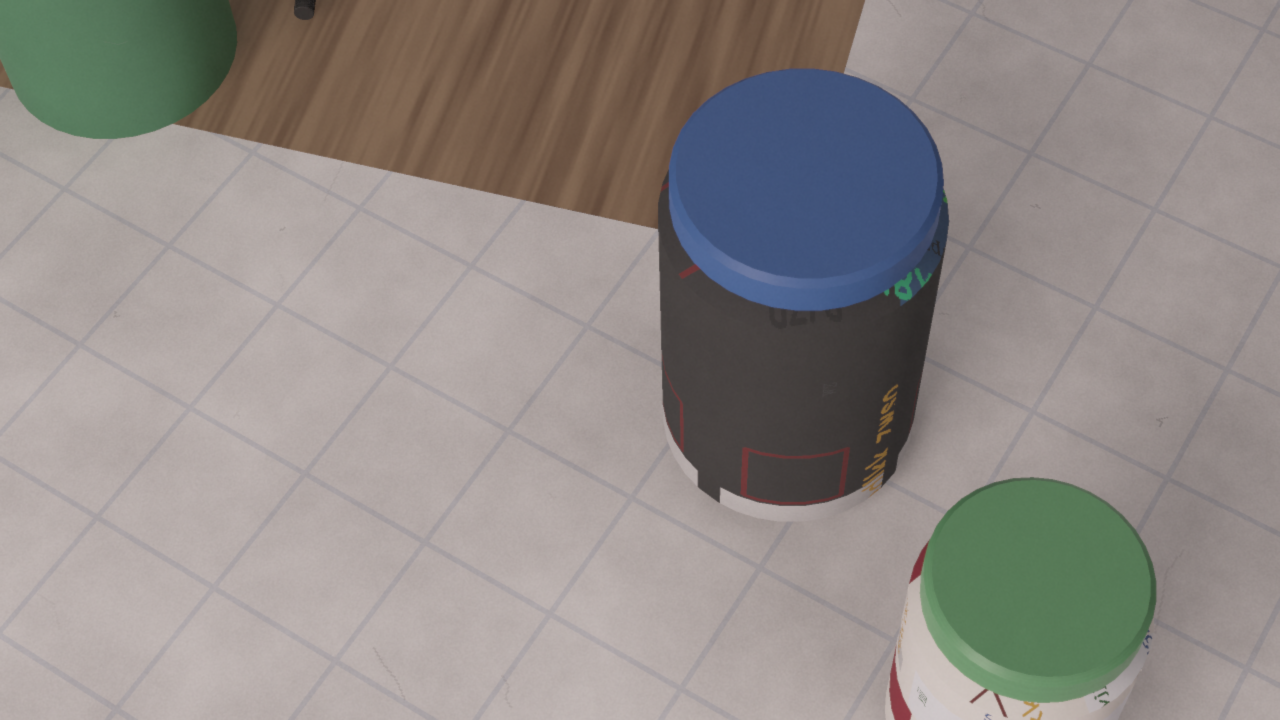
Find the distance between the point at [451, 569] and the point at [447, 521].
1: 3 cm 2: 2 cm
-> 2: 2 cm
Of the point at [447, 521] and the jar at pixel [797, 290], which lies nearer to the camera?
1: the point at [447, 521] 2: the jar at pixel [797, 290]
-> 2: the jar at pixel [797, 290]
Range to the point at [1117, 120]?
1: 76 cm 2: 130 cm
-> 1: 76 cm
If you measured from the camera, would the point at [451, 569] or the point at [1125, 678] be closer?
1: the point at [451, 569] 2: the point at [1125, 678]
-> 2: the point at [1125, 678]
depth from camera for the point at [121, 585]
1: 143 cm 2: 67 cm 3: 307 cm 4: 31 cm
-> 2: 67 cm
